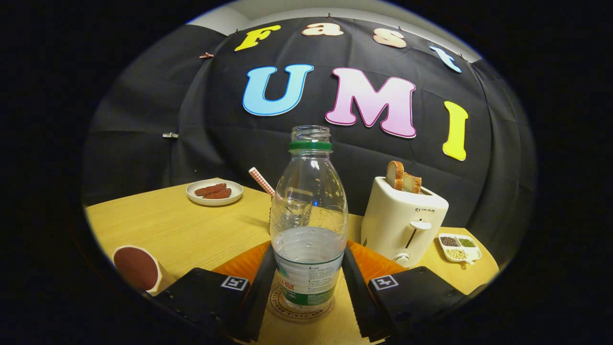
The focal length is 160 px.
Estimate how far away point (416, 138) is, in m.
0.47
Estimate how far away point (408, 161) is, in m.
0.49
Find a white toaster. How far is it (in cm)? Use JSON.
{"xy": [405, 214], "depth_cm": 18.9}
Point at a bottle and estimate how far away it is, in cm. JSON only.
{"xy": [309, 214], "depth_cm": 10.0}
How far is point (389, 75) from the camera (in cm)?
44.1
